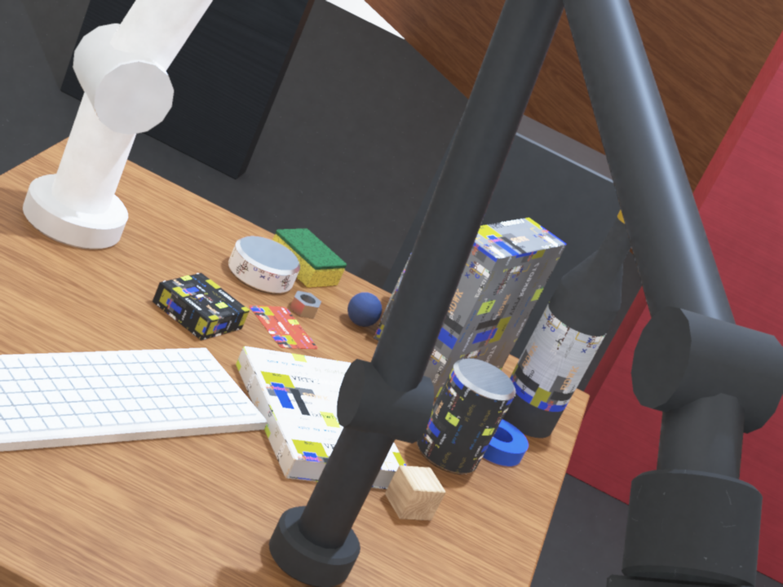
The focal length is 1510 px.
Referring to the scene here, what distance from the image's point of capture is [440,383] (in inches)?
69.89

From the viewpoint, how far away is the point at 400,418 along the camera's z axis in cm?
131.5

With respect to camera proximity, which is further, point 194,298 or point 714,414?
point 194,298

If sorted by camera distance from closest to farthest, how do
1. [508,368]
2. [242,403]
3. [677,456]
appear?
[677,456] → [242,403] → [508,368]

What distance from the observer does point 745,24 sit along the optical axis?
485.3cm

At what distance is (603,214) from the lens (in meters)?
3.408

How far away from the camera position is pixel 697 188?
3.673 m

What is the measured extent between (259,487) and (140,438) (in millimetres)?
126

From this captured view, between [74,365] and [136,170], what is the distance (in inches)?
21.17

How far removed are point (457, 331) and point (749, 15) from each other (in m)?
3.415

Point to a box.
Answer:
[201,306]

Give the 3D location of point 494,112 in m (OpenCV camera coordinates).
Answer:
(0.086, -0.150, 1.253)

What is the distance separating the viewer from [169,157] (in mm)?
4318

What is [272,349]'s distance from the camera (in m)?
1.733

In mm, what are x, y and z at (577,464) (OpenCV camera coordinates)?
(448, 413, 3645)

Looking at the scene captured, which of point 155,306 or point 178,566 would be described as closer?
point 178,566

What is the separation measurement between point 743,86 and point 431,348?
3.758 m

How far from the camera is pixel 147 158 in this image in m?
4.253
